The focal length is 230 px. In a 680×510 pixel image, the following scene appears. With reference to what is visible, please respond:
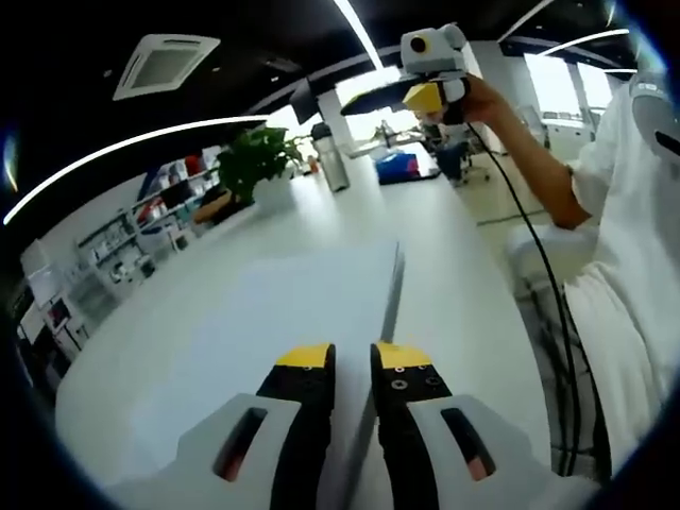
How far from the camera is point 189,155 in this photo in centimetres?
450.9

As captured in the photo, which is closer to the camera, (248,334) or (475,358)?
(475,358)

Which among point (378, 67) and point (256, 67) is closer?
point (256, 67)

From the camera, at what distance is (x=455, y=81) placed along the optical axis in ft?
0.57

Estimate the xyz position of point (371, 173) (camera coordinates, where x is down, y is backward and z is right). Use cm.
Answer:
(-30.1, -85.6, 8.3)

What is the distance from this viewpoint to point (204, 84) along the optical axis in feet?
7.74

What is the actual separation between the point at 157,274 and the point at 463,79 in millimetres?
1169

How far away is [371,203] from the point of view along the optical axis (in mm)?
482

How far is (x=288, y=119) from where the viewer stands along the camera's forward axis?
5.01 meters

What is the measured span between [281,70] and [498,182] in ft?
14.89

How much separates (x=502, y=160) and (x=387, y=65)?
11.317 ft

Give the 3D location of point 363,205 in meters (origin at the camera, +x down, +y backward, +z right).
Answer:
(-0.097, -0.488, 0.030)

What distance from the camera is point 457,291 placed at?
17.8 centimetres

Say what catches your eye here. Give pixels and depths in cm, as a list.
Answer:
- blue tray [405,167]: 61.8 cm
- grey flask [330,155]: 67.3 cm
- potted plant [258,162]: 64.3 cm
- white table [190,329]: 25.4 cm

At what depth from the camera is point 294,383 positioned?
76mm

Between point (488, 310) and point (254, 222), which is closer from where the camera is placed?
point (488, 310)

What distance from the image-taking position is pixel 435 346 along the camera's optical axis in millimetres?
139

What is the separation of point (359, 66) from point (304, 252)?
5.74 meters
